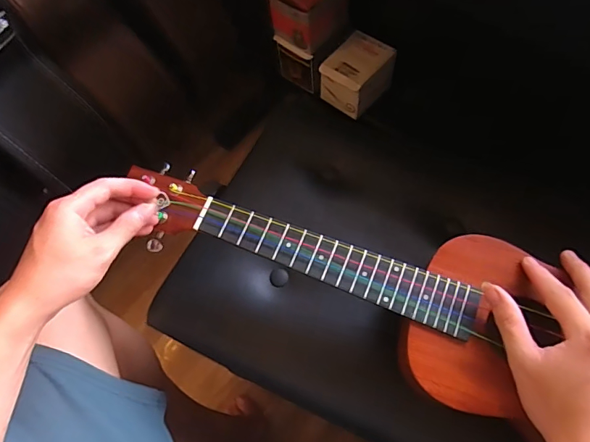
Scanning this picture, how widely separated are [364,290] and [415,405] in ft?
0.445

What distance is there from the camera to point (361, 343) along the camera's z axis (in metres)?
0.442

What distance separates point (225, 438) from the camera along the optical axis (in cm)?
72.2

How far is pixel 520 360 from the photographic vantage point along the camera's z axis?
12.79 inches

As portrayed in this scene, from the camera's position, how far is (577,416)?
290mm

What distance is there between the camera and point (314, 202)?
0.524 metres

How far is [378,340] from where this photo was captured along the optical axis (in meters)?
0.438

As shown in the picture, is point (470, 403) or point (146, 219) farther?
point (146, 219)

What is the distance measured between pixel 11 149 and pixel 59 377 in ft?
1.738

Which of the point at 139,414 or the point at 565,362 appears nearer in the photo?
the point at 565,362

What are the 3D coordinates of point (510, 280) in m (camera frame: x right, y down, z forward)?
(0.189, 0.052, 0.378)

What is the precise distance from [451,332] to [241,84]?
0.932 meters

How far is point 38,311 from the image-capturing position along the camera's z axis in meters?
0.326

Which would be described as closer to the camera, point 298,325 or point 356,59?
point 298,325

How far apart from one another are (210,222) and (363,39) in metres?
0.847

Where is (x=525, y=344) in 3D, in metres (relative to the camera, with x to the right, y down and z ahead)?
(0.174, 0.093, 0.325)

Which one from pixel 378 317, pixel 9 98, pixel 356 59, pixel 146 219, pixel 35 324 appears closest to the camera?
pixel 35 324

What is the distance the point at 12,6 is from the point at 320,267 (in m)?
0.724

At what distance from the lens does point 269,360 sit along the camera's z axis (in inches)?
17.68

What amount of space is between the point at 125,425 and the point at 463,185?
0.893m

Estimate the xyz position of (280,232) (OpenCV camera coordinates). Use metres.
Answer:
(-0.014, 0.011, 0.402)

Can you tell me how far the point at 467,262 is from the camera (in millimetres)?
383

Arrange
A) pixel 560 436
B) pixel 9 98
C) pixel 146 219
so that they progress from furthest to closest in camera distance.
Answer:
pixel 9 98 > pixel 146 219 > pixel 560 436
